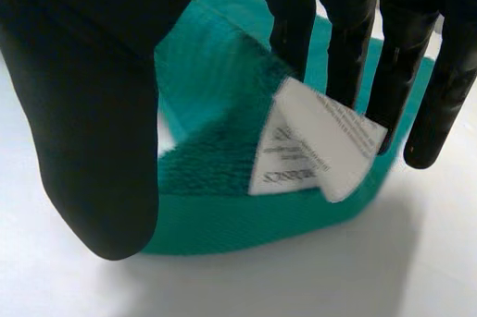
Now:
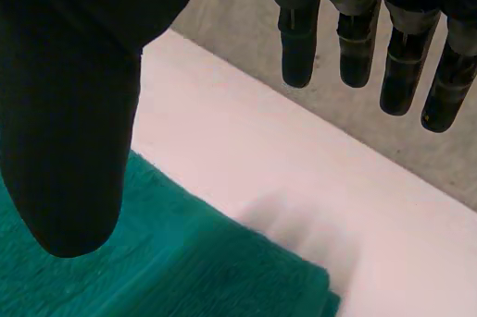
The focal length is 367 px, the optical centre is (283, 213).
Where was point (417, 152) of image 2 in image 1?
out of view
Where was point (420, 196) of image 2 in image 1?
out of view
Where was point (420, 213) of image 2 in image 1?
out of view
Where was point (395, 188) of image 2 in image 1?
out of view
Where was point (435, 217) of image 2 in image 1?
out of view
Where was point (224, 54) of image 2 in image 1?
out of view
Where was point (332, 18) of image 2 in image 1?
out of view
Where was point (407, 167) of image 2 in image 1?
out of view
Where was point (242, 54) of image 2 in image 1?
out of view
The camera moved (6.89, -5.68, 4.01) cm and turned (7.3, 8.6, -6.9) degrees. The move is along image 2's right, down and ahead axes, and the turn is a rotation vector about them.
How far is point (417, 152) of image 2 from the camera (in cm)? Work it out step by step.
Same point in image 1: out of view, so can't triangulate
Estimated depth ≈ 57.2 cm
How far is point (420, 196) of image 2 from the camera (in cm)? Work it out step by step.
Same point in image 1: out of view, so can't triangulate
Estimated depth ≈ 51.9 cm
